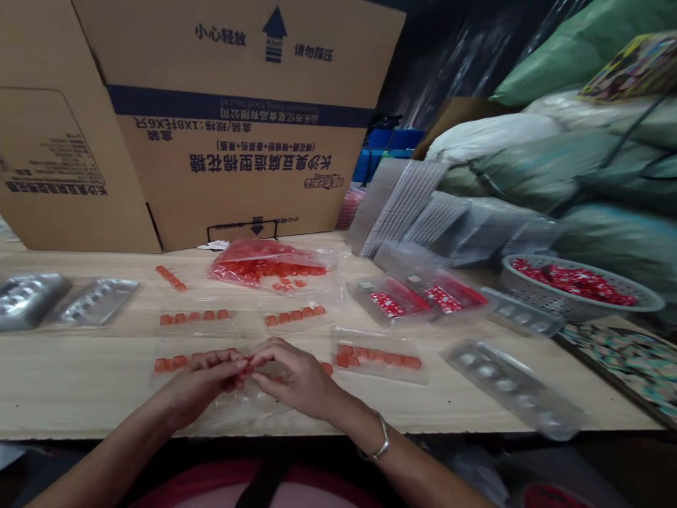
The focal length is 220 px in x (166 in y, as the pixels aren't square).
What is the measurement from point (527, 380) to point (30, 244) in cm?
120.9

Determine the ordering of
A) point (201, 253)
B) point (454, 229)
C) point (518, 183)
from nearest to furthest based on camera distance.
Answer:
point (201, 253)
point (454, 229)
point (518, 183)

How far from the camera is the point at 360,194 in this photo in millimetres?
908

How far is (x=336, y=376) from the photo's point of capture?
0.391m

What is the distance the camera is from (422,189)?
67.1 cm

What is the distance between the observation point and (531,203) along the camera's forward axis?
1.095 meters

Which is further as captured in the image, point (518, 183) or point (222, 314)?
point (518, 183)

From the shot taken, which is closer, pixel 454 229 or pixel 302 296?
pixel 302 296

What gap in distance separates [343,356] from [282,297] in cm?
19.1

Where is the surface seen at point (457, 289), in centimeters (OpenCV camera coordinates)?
(23.7, 10.2, 59.6)

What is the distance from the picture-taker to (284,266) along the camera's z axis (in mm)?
606

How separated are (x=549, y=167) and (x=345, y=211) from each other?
2.297 ft

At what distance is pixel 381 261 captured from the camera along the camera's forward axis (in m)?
0.779

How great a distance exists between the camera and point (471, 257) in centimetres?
84.5

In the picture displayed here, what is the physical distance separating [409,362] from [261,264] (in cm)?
39.7

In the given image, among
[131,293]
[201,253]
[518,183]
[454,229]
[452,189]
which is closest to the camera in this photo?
[131,293]

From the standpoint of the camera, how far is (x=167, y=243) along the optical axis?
546 mm

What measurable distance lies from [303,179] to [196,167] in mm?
312

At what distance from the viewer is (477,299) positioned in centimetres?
57.8

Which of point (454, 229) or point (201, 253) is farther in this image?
point (454, 229)

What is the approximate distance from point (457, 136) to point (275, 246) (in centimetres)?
120.5

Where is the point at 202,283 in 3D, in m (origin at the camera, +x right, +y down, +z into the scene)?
(-0.324, 0.098, 0.473)

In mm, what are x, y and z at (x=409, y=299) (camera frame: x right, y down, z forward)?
(138, 130, 559)
